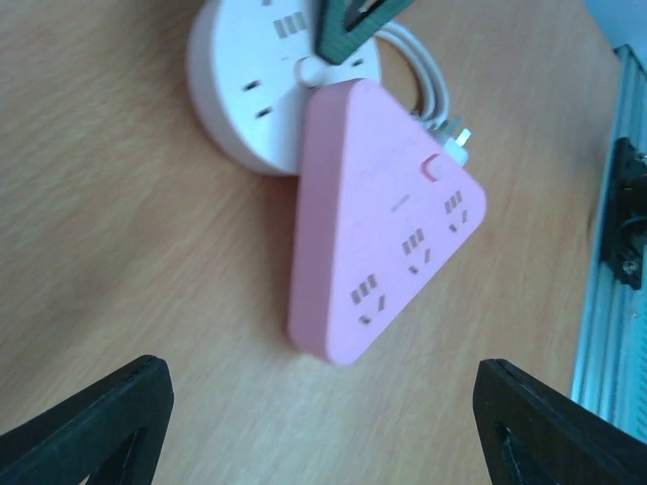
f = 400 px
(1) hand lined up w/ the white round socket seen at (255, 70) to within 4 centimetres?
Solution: No.
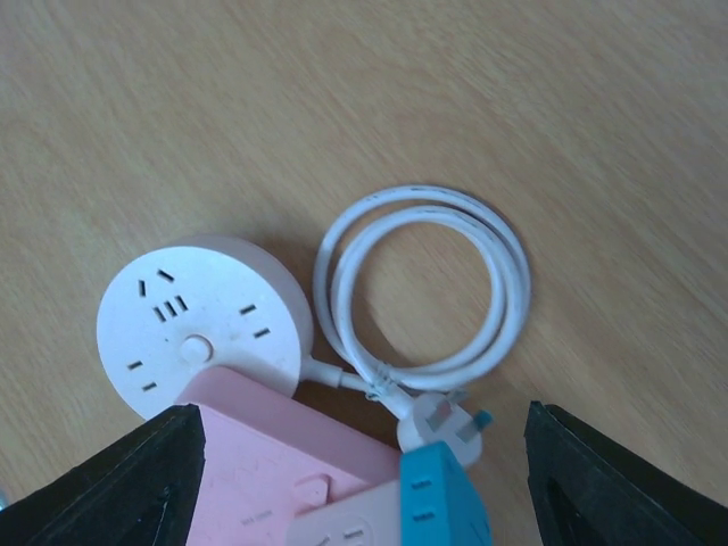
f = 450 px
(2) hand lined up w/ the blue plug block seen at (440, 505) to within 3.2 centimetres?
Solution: No.
